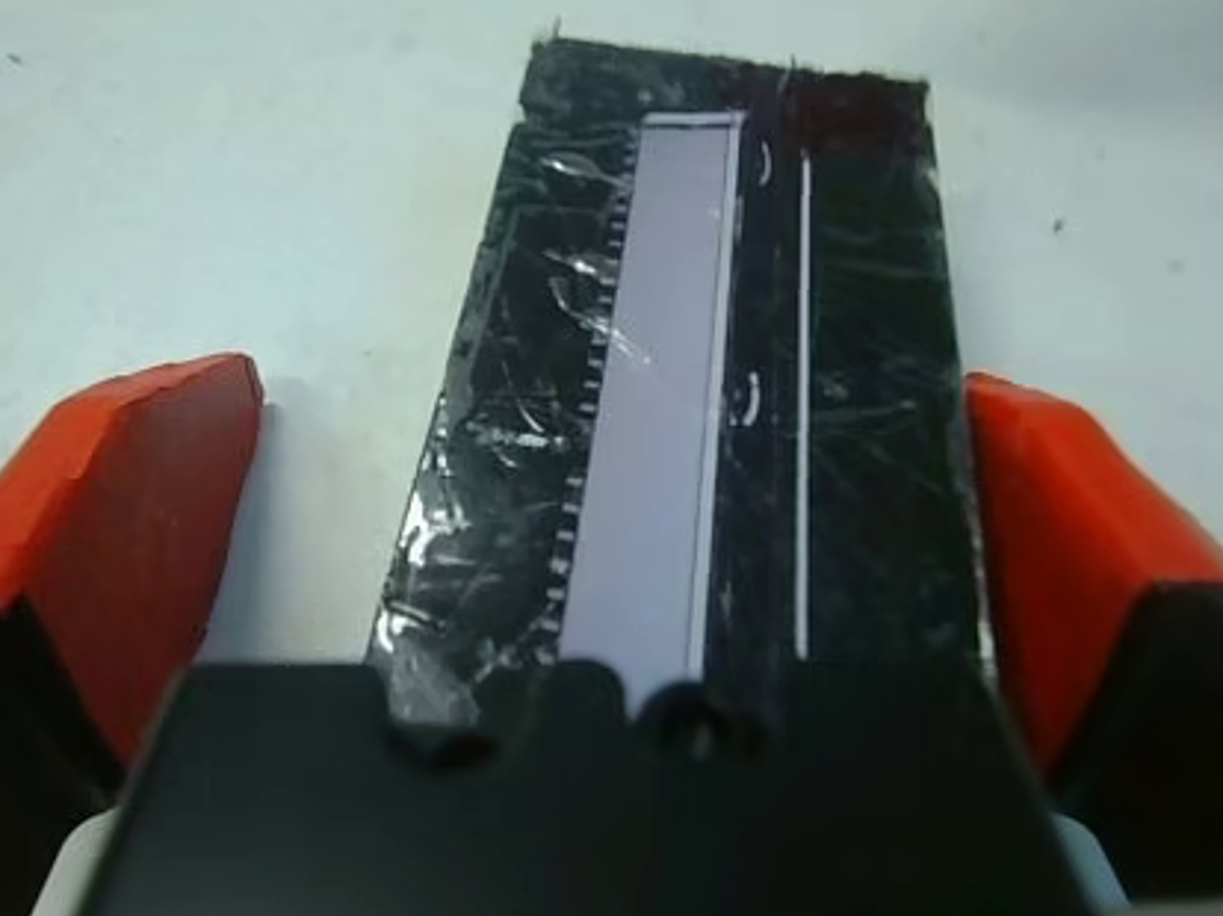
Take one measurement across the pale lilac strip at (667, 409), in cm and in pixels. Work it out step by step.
Actual size ≈ 1.3 cm
Edge pixels: (597, 404), (718, 413)
Size in pixels = √((718 − 597)² + (413 − 404)²) = 121 px
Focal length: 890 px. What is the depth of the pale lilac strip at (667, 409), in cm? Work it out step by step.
Distance from the camera = focal length × actual size ÷ size in pixels = 890 × 1.3 ÷ 121 = 9.6 cm
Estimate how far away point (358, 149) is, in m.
0.141
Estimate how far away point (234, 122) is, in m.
0.143
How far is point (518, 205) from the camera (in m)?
0.109
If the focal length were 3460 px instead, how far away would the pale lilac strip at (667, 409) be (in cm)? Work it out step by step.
Distance from the camera = focal length × actual size ÷ size in pixels = 3460 × 1.3 ÷ 121 = 37.2 cm
